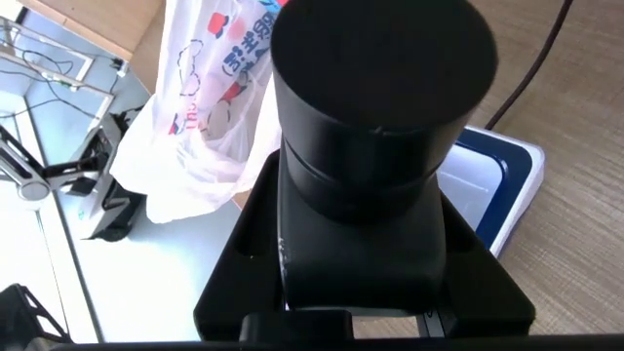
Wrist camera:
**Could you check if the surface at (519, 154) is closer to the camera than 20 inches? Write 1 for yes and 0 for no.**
1

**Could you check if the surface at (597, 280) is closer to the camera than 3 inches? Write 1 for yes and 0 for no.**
0

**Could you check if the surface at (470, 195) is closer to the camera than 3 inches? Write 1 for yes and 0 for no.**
0

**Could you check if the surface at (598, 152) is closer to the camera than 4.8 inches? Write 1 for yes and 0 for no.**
0

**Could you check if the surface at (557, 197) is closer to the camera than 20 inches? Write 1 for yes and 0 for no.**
1

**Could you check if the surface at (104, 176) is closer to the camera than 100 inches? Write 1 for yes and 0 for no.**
1

